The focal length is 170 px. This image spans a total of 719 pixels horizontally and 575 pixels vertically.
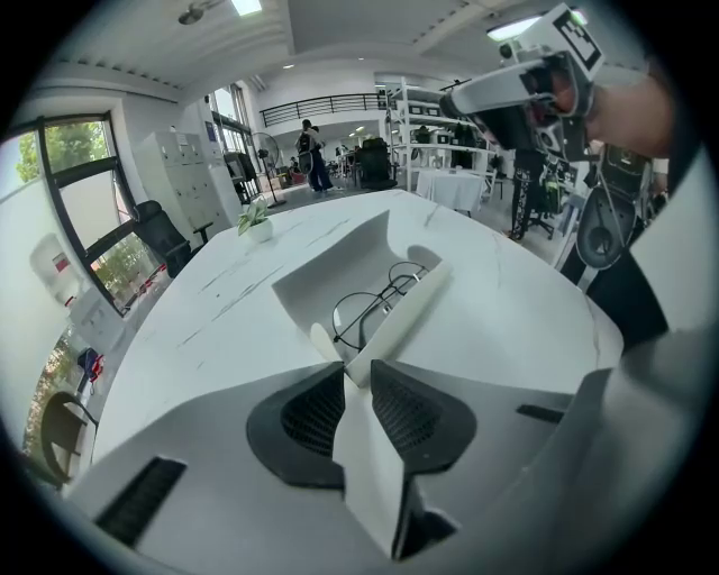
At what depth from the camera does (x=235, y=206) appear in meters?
2.39

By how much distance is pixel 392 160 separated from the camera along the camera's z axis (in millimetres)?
2596

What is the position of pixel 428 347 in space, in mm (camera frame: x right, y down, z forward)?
(60, 55, 131)

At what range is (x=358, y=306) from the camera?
0.16 metres

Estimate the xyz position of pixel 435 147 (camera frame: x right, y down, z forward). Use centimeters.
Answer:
(118.1, -204.0, 202.9)

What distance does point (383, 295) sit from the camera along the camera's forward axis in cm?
16.9

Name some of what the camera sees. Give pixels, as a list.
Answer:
- glasses (376,306)

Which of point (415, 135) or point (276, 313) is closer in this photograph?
point (276, 313)

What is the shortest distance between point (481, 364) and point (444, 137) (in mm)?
3315

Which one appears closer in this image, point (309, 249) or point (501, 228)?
point (309, 249)

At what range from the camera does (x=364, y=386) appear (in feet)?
0.37

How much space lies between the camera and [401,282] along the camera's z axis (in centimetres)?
18.2

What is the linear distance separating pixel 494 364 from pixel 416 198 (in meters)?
0.49

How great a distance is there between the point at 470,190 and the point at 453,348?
213.8cm

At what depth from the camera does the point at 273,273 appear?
0.25 meters

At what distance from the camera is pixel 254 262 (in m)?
0.29

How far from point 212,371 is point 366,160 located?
310.7 cm
